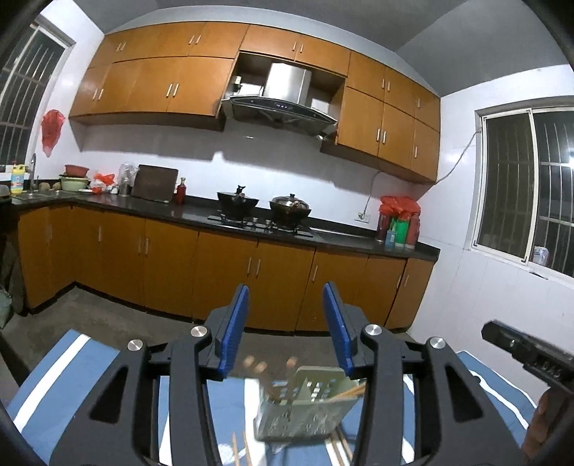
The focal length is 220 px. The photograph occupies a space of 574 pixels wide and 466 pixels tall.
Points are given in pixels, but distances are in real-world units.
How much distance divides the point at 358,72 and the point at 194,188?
1.75m

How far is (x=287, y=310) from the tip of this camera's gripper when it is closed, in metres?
1.46

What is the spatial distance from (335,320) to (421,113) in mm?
2312

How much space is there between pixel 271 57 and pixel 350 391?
195.1cm

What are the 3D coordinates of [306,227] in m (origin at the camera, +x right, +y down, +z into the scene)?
(0.177, -0.045, 1.888)

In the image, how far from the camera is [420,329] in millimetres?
1625

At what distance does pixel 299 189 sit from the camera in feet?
6.31

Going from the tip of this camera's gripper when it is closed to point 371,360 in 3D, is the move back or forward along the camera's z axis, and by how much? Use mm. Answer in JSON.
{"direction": "back", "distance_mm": 66}

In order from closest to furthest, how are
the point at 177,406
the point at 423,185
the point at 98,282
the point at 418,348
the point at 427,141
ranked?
the point at 177,406 → the point at 418,348 → the point at 98,282 → the point at 427,141 → the point at 423,185

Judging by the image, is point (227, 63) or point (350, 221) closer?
point (227, 63)

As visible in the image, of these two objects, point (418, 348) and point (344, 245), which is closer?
point (418, 348)

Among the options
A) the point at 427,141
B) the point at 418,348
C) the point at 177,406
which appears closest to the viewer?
the point at 177,406

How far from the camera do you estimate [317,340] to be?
1.55m

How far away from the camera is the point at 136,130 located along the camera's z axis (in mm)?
1576

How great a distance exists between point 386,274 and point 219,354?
5.672 ft

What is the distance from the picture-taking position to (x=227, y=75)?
130.7 cm

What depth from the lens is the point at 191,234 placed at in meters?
1.29

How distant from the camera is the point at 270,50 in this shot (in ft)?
4.30

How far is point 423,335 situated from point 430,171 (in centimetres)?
152.8

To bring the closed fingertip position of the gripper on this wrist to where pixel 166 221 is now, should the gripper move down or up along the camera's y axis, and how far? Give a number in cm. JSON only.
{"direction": "up", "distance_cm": 10.4}

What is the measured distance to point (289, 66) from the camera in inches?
55.64

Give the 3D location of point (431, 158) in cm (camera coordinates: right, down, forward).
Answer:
(139.7, -70.8, 170.4)

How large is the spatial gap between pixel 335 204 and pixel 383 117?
91.7 centimetres

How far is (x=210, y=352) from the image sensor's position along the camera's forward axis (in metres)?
0.07

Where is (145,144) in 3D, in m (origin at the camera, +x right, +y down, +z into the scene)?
(-1.290, -0.810, 1.620)

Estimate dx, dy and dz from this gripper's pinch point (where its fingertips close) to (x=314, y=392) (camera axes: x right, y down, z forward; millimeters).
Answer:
(44, 213, 146)

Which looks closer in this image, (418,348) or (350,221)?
(418,348)
